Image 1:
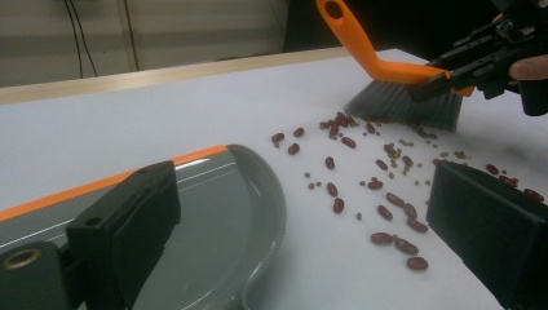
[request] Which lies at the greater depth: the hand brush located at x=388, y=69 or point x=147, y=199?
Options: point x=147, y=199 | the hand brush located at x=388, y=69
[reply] the hand brush located at x=388, y=69
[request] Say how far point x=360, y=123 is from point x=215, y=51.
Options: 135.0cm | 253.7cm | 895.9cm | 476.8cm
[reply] 135.0cm
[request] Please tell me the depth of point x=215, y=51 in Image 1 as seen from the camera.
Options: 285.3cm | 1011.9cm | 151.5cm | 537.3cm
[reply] 151.5cm
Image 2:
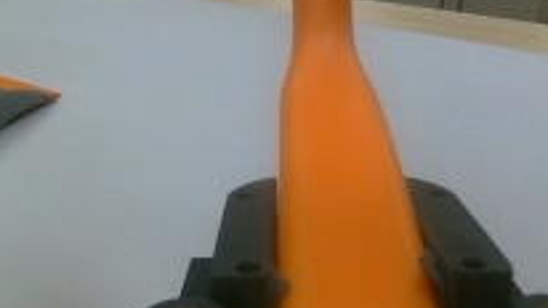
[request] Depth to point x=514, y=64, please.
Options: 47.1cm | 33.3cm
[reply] 33.3cm
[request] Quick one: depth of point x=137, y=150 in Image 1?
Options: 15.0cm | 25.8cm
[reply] 25.8cm
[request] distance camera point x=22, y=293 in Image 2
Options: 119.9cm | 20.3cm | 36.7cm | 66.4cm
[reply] 20.3cm
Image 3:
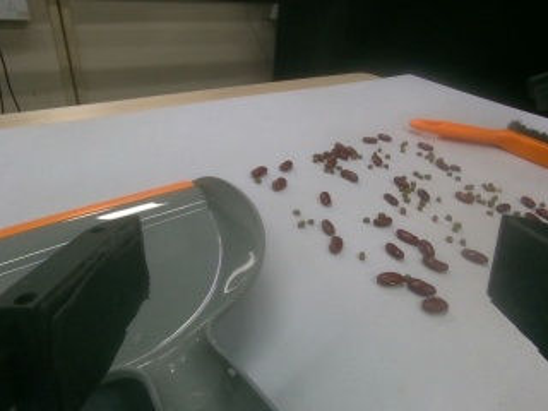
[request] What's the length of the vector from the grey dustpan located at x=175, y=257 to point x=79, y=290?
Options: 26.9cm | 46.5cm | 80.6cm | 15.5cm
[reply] 15.5cm
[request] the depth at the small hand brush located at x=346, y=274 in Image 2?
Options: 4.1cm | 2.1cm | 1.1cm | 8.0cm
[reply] 8.0cm
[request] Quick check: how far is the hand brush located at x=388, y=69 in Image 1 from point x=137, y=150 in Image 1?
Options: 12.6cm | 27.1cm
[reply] 27.1cm
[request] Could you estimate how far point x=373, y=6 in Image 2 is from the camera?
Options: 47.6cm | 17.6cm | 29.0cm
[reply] 47.6cm
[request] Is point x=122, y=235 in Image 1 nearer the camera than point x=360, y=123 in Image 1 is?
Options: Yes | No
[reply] Yes
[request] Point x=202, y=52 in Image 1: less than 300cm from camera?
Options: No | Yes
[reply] Yes
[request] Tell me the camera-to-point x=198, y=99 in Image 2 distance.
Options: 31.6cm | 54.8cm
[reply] 31.6cm
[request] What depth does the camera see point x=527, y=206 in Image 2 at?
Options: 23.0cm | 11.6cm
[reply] 23.0cm
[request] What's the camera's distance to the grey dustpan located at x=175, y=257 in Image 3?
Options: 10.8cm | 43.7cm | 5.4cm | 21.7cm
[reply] 21.7cm
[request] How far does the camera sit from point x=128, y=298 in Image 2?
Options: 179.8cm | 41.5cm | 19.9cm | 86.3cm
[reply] 19.9cm
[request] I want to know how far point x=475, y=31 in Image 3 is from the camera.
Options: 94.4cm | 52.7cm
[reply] 94.4cm
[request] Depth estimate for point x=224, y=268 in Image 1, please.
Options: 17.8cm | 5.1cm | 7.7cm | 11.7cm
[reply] 17.8cm
